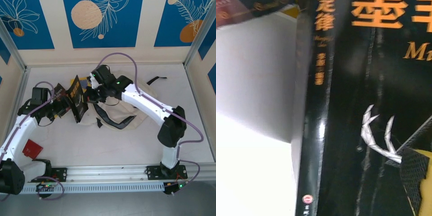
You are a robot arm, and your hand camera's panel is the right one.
I need to point straight at the glossy black book at column 370, row 81. How much left/right, how much up/down? Measure in millimeters. Digits only. Count right and down as positive. 38, -16
Give me the depth of the glossy black book at column 370, row 81. Measure in millimeters. Digits only. 122
